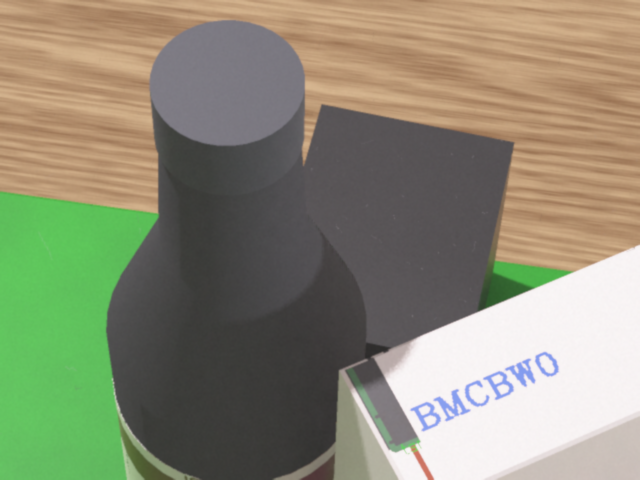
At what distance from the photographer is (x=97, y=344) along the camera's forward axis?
2.072 ft

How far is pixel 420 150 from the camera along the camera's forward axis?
0.58 metres

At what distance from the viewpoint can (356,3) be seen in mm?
1725

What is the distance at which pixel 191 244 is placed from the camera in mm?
424

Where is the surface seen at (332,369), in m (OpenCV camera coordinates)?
(0.003, 0.029, 0.463)

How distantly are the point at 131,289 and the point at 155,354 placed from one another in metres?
0.02

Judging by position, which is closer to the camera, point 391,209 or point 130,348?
point 130,348

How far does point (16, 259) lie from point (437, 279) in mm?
152

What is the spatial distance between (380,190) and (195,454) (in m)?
0.13

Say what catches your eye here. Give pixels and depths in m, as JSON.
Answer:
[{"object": "bottle", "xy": [231, 277], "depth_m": 0.430}]

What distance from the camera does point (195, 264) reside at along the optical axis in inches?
16.91

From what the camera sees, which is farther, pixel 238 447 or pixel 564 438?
pixel 238 447

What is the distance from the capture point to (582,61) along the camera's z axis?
1.70 meters

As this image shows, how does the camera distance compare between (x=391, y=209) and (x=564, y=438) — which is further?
(x=391, y=209)

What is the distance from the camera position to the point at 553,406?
42.3cm

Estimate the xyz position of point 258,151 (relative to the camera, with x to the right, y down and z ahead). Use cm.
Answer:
(-1.2, -1.7, 39.5)

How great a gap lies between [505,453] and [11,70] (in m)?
1.31

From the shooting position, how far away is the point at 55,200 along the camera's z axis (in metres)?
0.66
